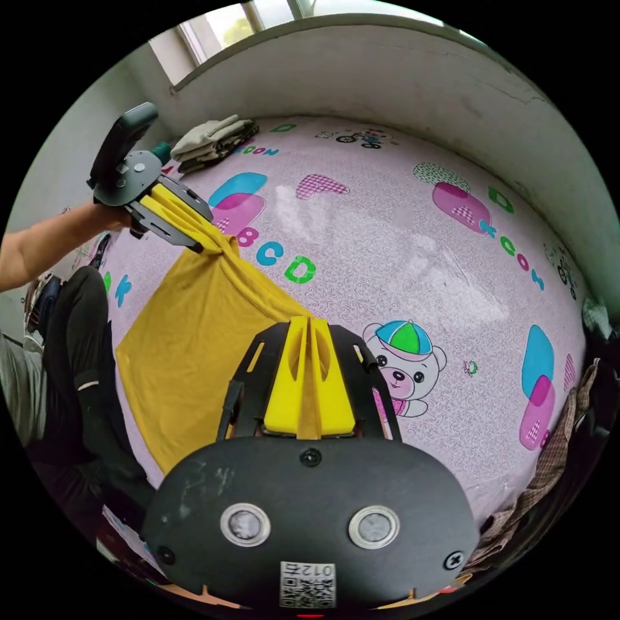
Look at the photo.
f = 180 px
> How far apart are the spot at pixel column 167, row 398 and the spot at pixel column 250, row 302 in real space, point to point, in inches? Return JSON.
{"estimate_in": 8.0}
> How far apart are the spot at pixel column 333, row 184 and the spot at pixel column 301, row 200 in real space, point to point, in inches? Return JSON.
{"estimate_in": 3.0}
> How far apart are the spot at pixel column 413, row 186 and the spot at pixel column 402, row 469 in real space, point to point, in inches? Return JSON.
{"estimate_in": 16.6}
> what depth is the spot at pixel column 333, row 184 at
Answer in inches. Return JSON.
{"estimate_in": 11.7}
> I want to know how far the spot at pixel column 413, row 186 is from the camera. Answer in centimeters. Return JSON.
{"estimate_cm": 27.3}
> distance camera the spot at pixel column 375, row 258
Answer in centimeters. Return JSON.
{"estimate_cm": 24.1}
